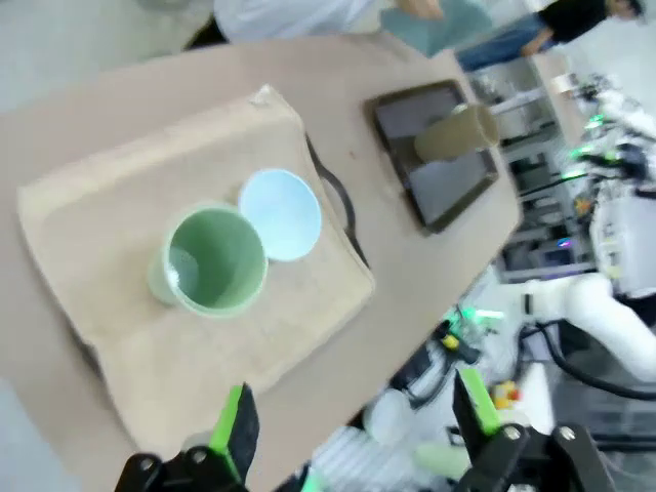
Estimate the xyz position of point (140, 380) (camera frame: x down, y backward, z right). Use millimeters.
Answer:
(127, -358, -214)

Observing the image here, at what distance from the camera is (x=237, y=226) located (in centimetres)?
30.7

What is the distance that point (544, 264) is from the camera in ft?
9.529

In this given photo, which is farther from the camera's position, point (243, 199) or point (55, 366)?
point (243, 199)

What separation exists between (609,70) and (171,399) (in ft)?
16.830

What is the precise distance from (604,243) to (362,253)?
8.061 ft

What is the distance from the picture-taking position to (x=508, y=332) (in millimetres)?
1042

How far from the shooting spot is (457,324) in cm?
98.7

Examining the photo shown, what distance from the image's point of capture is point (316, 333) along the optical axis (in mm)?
510

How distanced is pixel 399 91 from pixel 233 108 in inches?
14.63

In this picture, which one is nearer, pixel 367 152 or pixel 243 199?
pixel 243 199

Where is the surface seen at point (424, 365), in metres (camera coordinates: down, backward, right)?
(0.250, -0.889, 0.227)

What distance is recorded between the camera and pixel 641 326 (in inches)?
27.72

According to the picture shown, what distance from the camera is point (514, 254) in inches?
111.13

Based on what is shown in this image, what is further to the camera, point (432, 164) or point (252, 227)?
point (432, 164)

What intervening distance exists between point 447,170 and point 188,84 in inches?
22.56

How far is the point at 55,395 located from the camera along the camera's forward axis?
0.298 meters

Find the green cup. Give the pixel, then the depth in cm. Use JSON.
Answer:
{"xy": [210, 261], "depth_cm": 38.0}
